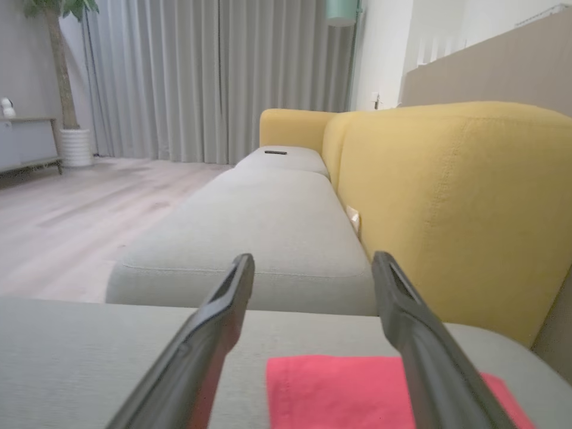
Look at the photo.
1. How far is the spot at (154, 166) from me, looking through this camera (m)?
3.40 m.
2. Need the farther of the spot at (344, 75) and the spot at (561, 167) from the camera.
The spot at (344, 75).
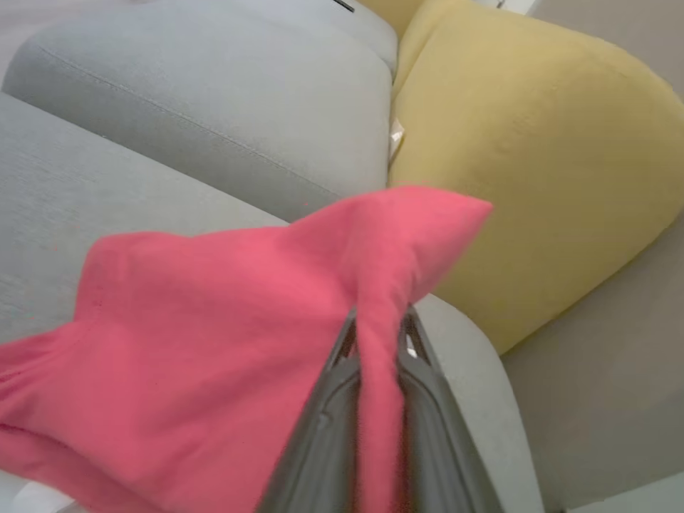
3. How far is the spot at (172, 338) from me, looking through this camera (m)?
0.14 m.
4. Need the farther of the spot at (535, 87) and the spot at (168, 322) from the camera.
The spot at (535, 87).
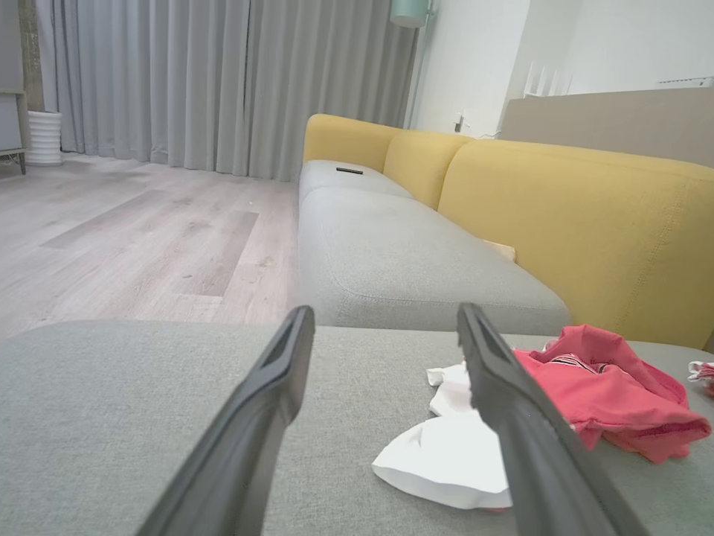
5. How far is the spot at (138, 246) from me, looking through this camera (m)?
1.59 m.
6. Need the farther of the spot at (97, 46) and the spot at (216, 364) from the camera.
The spot at (97, 46).
